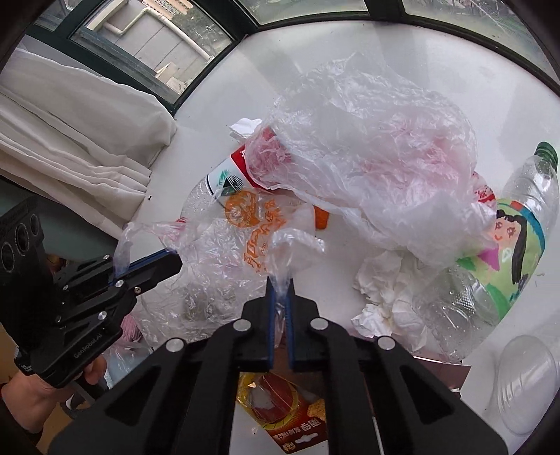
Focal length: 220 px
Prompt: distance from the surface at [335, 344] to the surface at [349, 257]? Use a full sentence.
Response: Measured in 3D, the distance from the surface at [335, 344] to the surface at [349, 257] is 5.1 inches.

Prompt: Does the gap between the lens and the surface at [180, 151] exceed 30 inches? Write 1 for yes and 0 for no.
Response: 0

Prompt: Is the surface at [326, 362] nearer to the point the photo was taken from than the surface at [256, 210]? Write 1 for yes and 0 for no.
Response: 1

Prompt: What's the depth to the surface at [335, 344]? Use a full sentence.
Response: The scene depth at the surface at [335, 344] is 2.6 inches.

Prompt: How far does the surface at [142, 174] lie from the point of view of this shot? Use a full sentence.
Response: By my estimate, the surface at [142, 174] is 18.2 inches from the camera.

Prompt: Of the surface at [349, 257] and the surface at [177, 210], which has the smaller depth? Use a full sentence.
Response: Out of the surface at [349, 257] and the surface at [177, 210], closest to the camera is the surface at [349, 257].

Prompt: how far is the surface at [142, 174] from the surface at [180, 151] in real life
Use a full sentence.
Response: The real-world distance between the surface at [180, 151] and the surface at [142, 174] is approximately 5.5 inches.

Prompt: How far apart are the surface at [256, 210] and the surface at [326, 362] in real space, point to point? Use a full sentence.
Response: The vector from the surface at [256, 210] to the surface at [326, 362] has a length of 6.2 inches.

